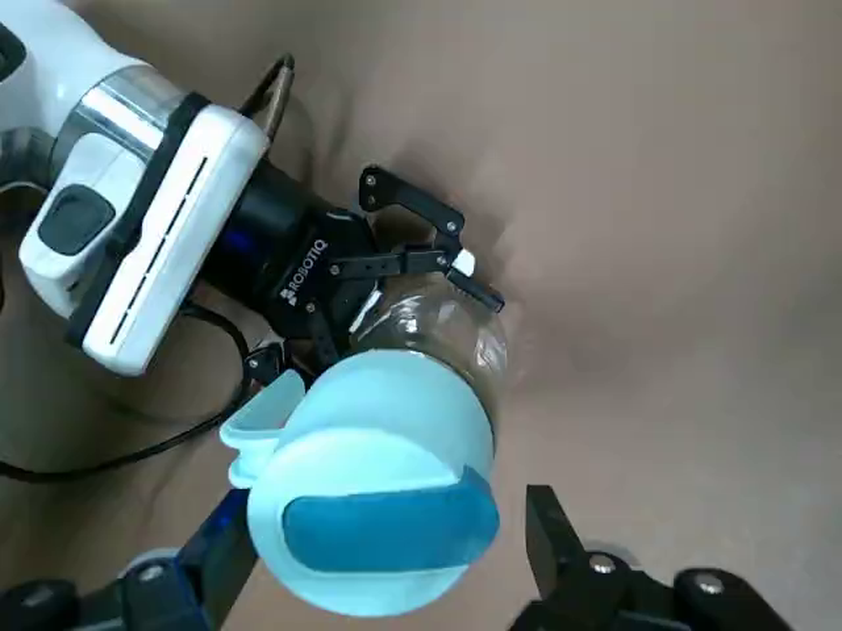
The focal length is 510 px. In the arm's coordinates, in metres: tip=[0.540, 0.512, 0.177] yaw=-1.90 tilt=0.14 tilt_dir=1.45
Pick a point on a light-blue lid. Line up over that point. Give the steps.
Light-blue lid: at (375, 480)
Going straight down, the gripper lands at: (394, 496)
Error right in the image ≈ 0.002 m
Error up in the image ≈ 0.021 m
Image right, in the arm's axes = (cos(yaw), sin(yaw)) = (cos(-1.90), sin(-1.90)) = (-0.323, -0.946)
Image up, in the arm's axes = (-sin(yaw), cos(yaw)) = (0.946, -0.323)
Move = error right * image right + error up * image up = 0.002 * (-0.323, -0.946) + 0.021 * (0.946, -0.323) = (0.019, -0.009) m
New position = tip + move = (0.540, 0.512) + (0.019, -0.009) = (0.559, 0.503) m
Length of the move = sqrt(0.019^2 + (-0.009)^2) = 0.021 m
Lined up before the move (within 0.02 m)? 0.021 >= 0.02, so no
